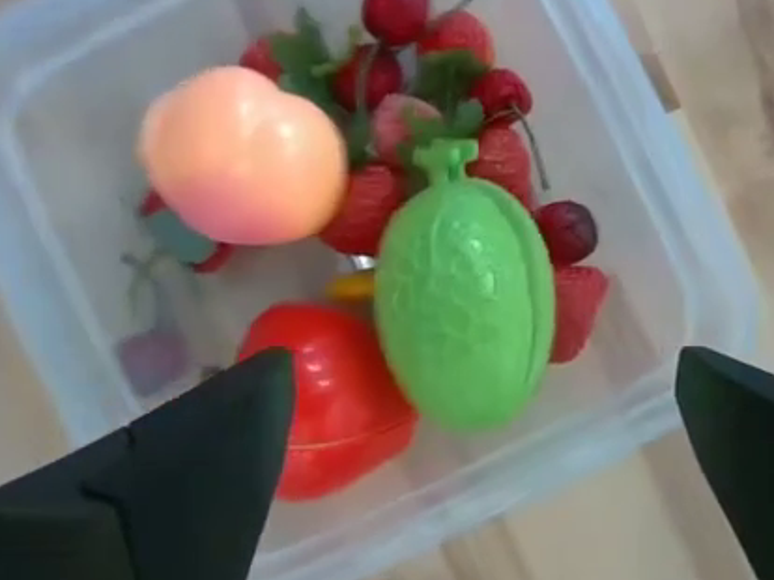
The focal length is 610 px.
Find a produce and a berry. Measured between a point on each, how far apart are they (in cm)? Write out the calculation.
Produce: pixel (356, 418), depth ~ 17.3 cm
Berry: pixel (567, 225), depth ~ 19.6 cm
Difference across the image ~ 8.6 cm
Depth difference = 19.6 - 17.3 = 2.3 cm
Straight-line distance = sqrt(difference across the image**2 + depth difference**2) = sqrt(8.6**2 + 2.3**2) = 8.9 cm
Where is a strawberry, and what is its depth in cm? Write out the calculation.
Pixel: (580, 281)
Opposite edges: (578, 353), (582, 265)
Size in the image = sqrt((582 - 578)**2 + (353 - 265)**2) = 88 px
True size ~ 2.9 cm
Depth = focal length * true size / size in the image = 610 * 2.9 / 88 = 20.1 cm
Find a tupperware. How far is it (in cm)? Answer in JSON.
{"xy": [51, 73], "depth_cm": 22.4}
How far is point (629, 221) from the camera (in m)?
0.22
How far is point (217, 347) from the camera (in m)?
0.22
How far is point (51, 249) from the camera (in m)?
0.22
